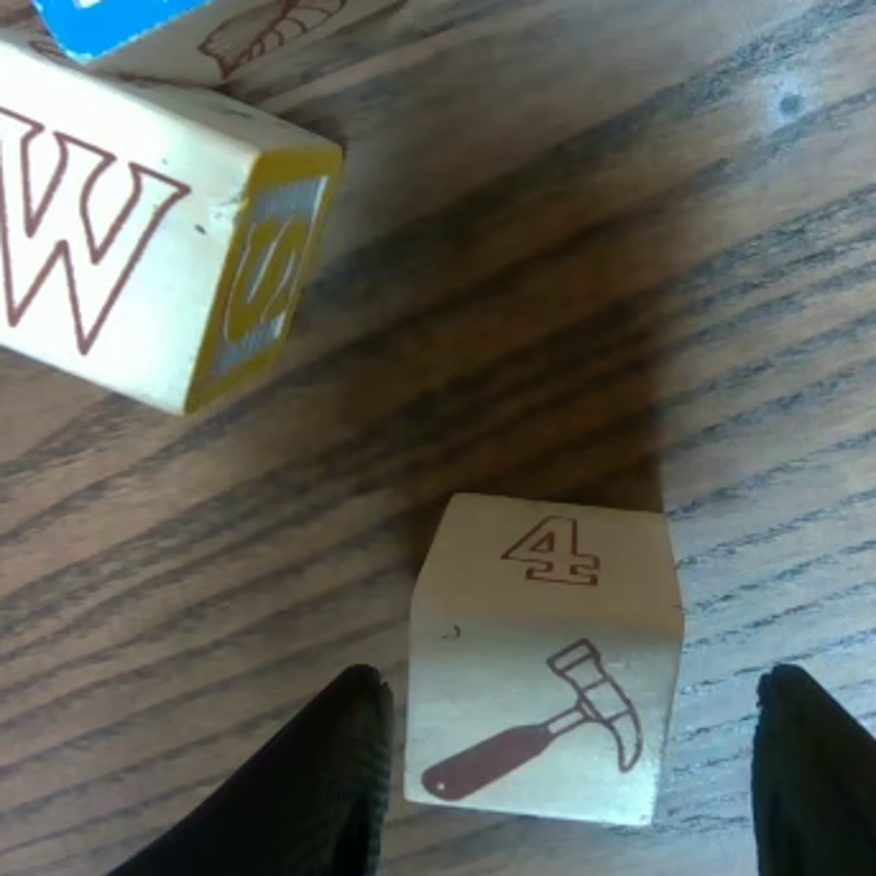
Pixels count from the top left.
Tell me how far the end effector's fingertips are from the pale block. I need it in metres. Tell me briefly. Around 0.009 m, I'd say.
